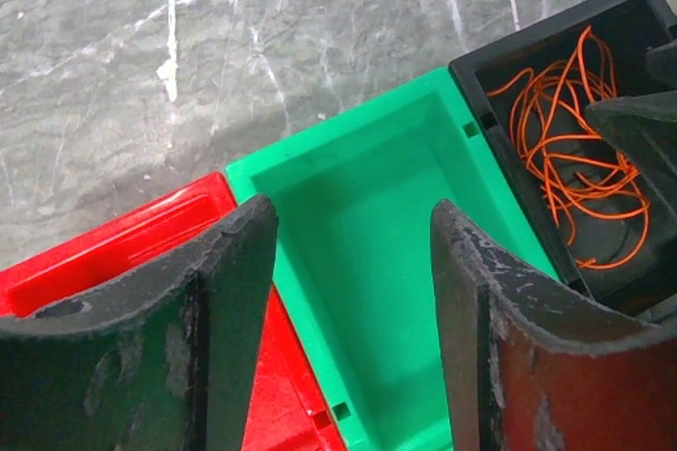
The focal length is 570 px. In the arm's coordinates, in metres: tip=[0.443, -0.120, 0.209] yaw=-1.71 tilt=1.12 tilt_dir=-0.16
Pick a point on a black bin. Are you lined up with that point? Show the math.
Black bin: pixel (671, 283)
Where the gripper would land if lowered vertically: (350, 244)
Offset right in the image ≈ 0.185 m
Offset up in the image ≈ -0.021 m
Image right, in the arm's axes = (cos(yaw), sin(yaw)) = (cos(-1.71), sin(-1.71)) = (-0.139, -0.990)
Image up, in the arm's axes = (-sin(yaw), cos(yaw)) = (0.990, -0.139)
Move = offset right · image right + offset up · image up = 0.185 · (-0.139, -0.990) + (-0.021) · (0.990, -0.139) = (-0.047, -0.180) m
New position = tip + move = (0.443, -0.120) + (-0.047, -0.180) = (0.396, -0.300) m
Length of the move = √((-0.047)² + (-0.180)²) = 0.186 m
Lined up (within 0.02 m)? 0.186 ≥ 0.02, so no
